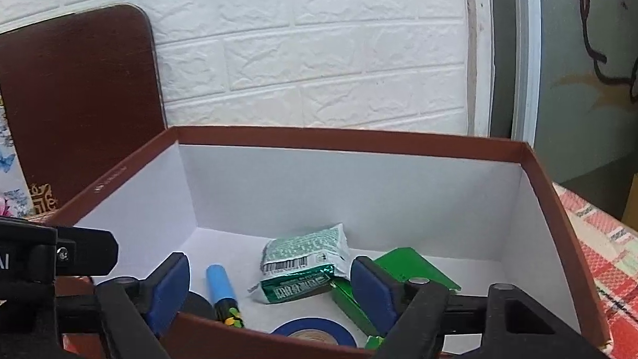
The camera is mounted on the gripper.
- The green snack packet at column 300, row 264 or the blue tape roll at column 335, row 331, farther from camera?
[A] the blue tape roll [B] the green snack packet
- B
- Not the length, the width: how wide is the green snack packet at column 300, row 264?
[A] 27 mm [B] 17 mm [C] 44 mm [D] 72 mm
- C
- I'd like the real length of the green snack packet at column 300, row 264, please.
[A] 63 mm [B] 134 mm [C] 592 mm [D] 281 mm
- A
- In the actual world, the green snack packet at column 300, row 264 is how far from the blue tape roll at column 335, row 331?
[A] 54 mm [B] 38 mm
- A
